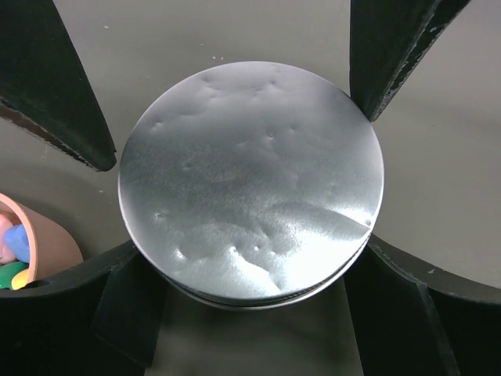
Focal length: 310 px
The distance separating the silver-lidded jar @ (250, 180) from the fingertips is 2.5 in.
